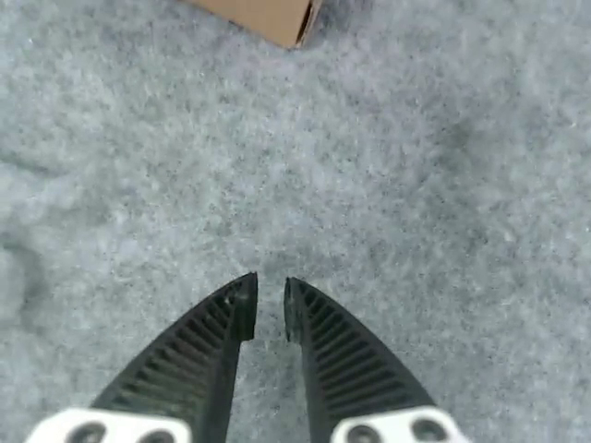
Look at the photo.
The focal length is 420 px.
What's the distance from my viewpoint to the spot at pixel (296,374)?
5.4 in
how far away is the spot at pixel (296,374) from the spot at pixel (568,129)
5.4 in
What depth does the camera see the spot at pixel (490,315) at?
5.9 in
